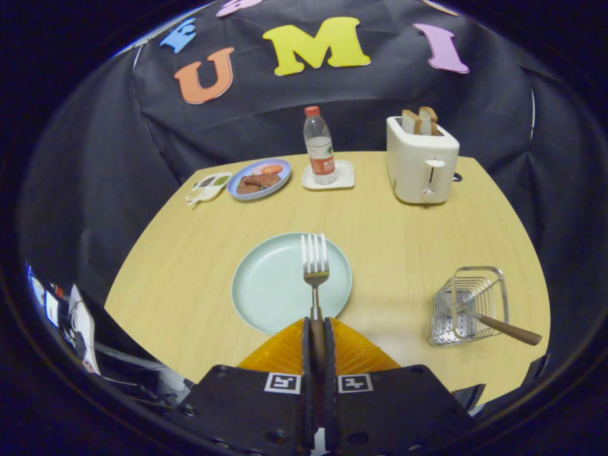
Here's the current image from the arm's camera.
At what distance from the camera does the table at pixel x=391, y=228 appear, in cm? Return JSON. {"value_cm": 37.4}
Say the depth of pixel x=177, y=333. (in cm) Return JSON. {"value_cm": 28.7}
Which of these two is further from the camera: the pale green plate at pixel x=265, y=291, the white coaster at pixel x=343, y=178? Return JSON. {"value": "white coaster"}
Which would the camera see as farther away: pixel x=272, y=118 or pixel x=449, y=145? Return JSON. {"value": "pixel x=272, y=118"}
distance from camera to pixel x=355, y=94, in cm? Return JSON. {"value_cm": 55.4}
